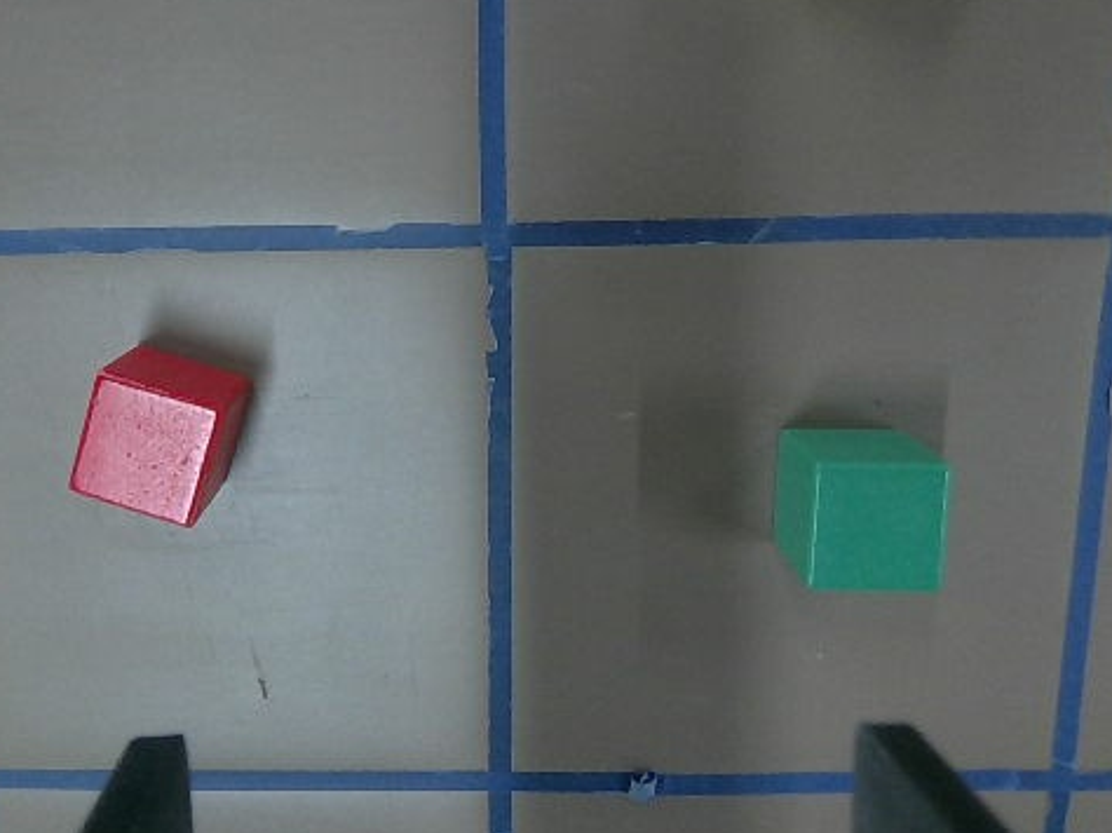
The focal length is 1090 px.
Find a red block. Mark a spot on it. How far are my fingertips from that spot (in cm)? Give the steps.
Where the fingertips would meet: pixel (513, 753), depth: about 16.0 cm
Red block: pixel (165, 418), depth: about 39.7 cm
Forward = object depth - fingertip depth = 39.7 - 16.0 = 23.7 cm
Right of the fingertips: about -10.8 cm
Down from the fingertips: about -3.7 cm
Distance = sqrt(forward^2 + right^2 + down^2) = sqrt(23.7^2 + (-10.8)^2 + (-3.7)^2) = 26.3 cm
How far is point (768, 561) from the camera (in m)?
0.450
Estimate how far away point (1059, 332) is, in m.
0.426
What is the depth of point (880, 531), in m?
0.392
